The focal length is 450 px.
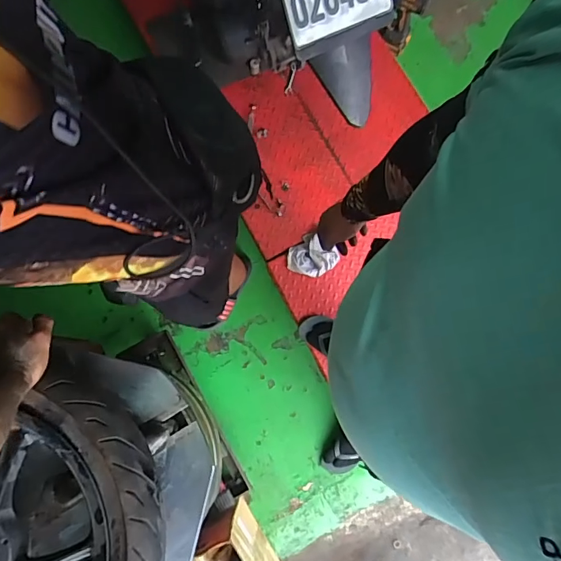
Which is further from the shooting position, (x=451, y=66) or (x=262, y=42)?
(x=451, y=66)

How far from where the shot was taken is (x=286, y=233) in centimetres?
141.6

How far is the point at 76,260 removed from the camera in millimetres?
445

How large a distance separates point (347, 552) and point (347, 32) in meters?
1.516

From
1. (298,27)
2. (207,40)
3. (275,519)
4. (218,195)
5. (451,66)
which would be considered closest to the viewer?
(218,195)

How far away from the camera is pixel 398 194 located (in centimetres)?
59.2

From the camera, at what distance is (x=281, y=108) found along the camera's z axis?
1482 mm

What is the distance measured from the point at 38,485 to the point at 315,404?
2.953 feet

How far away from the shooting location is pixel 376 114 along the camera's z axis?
1.507 m

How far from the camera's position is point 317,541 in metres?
1.480

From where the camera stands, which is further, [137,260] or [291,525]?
[291,525]

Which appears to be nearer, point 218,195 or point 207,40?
point 218,195

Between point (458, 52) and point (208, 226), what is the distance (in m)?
1.505

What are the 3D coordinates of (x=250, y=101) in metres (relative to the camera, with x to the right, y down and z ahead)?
(-0.098, -0.581, 1.478)

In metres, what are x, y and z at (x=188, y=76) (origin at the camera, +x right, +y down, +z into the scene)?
(-0.132, -0.294, 0.656)

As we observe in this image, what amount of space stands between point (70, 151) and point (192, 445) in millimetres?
481

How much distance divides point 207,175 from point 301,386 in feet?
3.352

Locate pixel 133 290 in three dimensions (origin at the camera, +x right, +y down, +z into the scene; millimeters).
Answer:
(-208, 13, 642)

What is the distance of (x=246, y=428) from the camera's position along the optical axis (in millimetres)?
1449

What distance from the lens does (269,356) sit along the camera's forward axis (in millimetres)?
1491

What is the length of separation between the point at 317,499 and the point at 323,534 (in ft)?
0.375

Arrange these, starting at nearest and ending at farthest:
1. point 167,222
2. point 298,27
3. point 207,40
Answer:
1. point 167,222
2. point 298,27
3. point 207,40

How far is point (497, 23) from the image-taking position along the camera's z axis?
5.659 feet
